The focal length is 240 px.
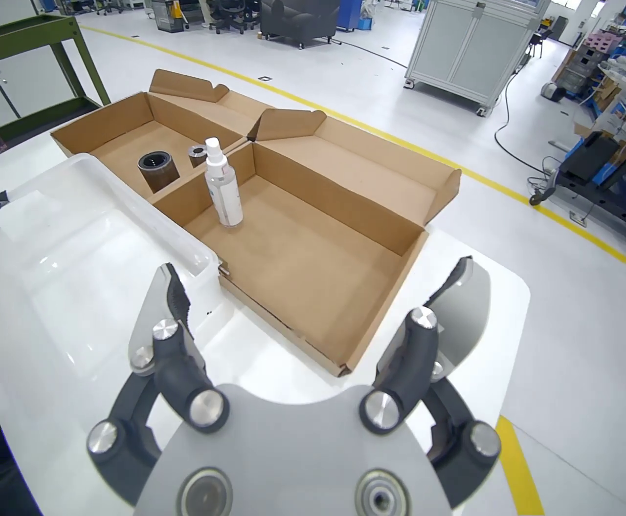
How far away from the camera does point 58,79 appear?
119.5 cm

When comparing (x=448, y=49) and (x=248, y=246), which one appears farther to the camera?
(x=448, y=49)

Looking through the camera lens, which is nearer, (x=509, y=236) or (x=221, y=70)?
(x=509, y=236)

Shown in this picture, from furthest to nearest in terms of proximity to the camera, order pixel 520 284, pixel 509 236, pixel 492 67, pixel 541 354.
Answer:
pixel 492 67
pixel 509 236
pixel 541 354
pixel 520 284

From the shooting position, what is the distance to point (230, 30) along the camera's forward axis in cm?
363.2

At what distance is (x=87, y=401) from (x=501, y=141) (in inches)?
116.65

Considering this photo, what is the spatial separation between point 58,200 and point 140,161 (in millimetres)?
127

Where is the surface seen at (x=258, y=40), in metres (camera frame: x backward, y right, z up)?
(-3.319, -0.621, 3.169)

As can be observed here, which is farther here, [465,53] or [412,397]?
[465,53]

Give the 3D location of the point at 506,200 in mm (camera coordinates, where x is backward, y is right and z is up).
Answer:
(-1511, 1420, 359)

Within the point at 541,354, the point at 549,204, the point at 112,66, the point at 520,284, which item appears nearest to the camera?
the point at 520,284

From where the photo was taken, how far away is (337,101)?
7.024 feet

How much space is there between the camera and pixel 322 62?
2.863 meters

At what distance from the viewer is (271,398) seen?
253 mm

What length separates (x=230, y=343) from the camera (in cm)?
28.5

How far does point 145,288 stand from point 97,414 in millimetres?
150

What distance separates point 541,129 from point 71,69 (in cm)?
395.4

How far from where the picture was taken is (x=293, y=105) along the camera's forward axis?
200.4 centimetres

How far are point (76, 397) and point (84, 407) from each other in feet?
0.052

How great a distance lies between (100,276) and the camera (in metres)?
0.326

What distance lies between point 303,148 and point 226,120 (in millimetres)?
183

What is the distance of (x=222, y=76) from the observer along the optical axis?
2.316 meters

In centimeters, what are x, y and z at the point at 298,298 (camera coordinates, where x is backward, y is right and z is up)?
(-32.0, -0.5, -6.4)
